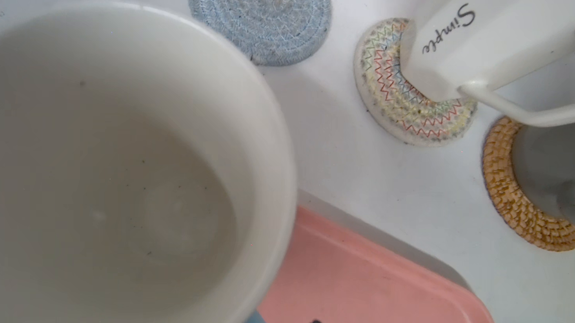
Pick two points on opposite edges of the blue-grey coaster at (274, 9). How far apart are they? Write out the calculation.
True span ≈ 10.7 cm
Opposite edges: (190, 9), (330, 9)
Span in the image = 330 - 190 = 140 px
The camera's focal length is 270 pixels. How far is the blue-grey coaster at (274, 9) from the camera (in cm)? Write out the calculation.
Distance from the camera = focal length * true span / span in the image = 270 * 10.7 / 140 = 20.6 cm
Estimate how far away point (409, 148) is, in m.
0.200
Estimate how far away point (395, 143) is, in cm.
19.9
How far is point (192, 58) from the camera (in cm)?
6.9
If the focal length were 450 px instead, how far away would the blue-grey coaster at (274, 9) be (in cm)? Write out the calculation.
Distance from the camera = focal length * true span / span in the image = 450 * 10.7 / 140 = 34.4 cm
